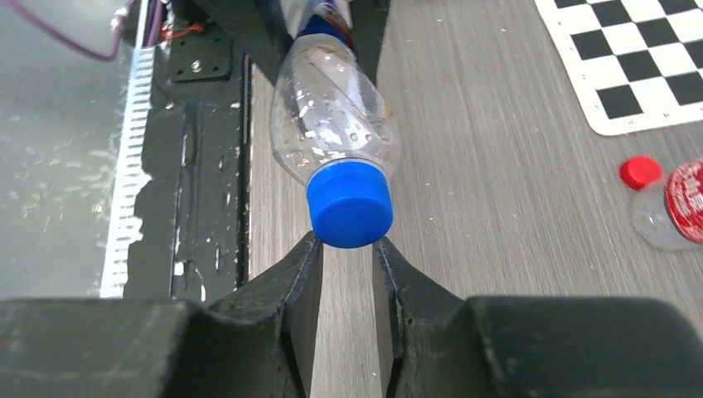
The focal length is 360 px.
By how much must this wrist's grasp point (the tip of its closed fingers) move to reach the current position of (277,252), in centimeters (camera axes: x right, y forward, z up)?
(-6.8, 18.4, -3.2)

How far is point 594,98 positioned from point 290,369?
416mm

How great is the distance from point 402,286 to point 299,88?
3.68 inches

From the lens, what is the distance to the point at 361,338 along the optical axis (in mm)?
306

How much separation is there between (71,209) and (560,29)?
552 millimetres

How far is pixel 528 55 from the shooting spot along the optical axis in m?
0.390

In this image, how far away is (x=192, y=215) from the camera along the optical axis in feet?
1.137

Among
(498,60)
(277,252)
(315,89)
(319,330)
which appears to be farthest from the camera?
(498,60)

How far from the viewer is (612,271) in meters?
0.314

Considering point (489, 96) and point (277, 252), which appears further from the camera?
point (489, 96)

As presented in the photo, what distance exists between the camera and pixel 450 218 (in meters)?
0.336

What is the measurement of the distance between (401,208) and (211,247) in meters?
0.183

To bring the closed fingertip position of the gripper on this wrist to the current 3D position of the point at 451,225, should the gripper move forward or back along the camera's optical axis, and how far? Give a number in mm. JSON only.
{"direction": "forward", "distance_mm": 185}

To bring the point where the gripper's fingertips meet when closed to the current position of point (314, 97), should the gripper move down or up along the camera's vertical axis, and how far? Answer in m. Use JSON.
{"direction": "up", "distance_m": 0.057}

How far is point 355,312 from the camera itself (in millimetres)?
313

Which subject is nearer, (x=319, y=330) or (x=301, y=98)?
(x=301, y=98)

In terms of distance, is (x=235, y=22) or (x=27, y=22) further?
(x=27, y=22)

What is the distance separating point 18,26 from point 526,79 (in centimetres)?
59.7

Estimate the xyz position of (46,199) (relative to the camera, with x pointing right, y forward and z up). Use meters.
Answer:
(-0.309, 0.357, 0.001)

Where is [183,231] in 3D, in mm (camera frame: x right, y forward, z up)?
(-163, 341, -30)

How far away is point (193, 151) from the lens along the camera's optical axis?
36.8cm

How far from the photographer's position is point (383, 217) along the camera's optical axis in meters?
0.125

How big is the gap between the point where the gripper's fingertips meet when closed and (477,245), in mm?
214

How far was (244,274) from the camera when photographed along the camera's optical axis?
1.080ft

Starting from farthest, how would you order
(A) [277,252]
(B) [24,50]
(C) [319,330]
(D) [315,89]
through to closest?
(B) [24,50]
(A) [277,252]
(C) [319,330]
(D) [315,89]

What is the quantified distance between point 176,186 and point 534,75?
15.35 inches

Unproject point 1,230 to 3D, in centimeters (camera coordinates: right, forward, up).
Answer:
(-34.5, 34.8, -2.9)
